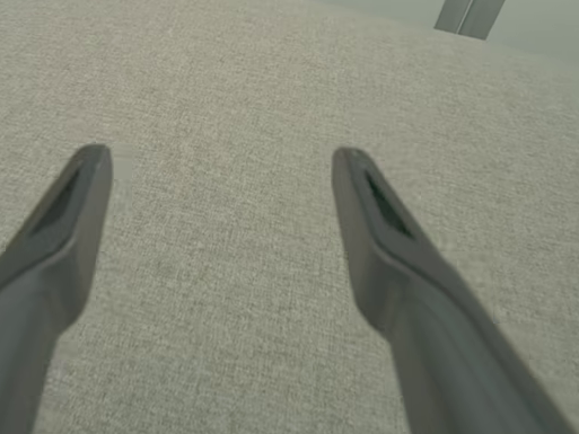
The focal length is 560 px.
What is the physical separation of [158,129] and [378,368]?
0.505 feet

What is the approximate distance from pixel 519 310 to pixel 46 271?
0.220 meters

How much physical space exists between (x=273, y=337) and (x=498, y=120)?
8.61 inches

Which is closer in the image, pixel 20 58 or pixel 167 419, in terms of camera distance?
pixel 167 419

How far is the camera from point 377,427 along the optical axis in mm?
206

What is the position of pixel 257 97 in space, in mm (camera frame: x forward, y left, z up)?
(319, 18, 70)

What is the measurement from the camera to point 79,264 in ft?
0.271

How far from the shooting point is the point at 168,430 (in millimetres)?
189

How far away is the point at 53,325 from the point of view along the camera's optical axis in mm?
78

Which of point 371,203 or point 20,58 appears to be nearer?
point 371,203

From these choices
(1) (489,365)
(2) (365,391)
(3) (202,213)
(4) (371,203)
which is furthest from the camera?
(3) (202,213)

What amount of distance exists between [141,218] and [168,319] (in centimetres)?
5.0

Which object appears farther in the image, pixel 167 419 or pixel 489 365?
pixel 167 419

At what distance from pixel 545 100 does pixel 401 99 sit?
4.33 inches

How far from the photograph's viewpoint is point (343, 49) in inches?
15.26

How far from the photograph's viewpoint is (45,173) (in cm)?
24.5

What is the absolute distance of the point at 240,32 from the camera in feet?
1.247

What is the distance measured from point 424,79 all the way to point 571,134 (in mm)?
93

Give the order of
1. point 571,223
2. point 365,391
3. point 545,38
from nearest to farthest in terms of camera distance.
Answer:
point 365,391
point 571,223
point 545,38

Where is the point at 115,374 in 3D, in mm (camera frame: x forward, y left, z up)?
(195, 60, -55)

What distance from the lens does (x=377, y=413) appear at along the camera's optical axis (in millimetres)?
209

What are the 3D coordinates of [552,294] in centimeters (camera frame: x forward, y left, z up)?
(26.2, -11.2, -3.2)

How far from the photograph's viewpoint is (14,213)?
225mm
